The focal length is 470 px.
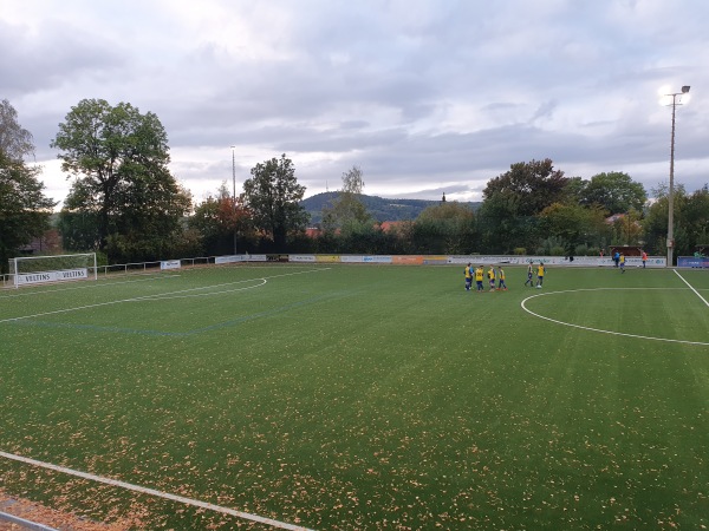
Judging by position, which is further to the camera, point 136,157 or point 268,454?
point 136,157

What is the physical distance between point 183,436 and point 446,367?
19.4ft

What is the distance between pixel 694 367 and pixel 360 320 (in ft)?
32.1

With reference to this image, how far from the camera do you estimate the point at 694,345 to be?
12.7 metres

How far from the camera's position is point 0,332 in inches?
626

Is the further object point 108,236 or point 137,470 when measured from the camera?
point 108,236

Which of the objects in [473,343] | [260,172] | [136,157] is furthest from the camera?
[260,172]

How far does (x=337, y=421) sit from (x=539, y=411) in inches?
139

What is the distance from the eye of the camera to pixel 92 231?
4712 cm

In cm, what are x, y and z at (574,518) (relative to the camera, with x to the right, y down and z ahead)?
(243, 279, 519)

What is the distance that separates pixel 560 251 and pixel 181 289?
3434cm

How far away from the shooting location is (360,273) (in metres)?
37.5

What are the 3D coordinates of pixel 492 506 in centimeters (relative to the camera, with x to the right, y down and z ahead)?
(158, 278, 543)

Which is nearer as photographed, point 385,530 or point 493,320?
point 385,530

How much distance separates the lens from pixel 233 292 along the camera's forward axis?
2611cm

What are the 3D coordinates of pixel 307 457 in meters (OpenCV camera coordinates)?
(-0.66, 2.73, 6.71)

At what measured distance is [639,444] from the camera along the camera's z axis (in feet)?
22.8

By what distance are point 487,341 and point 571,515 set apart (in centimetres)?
829

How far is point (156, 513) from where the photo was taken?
5.41 m

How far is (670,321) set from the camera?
52.6 feet

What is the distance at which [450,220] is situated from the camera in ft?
170

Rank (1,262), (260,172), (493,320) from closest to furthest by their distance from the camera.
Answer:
(493,320) → (1,262) → (260,172)

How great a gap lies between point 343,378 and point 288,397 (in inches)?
58.9
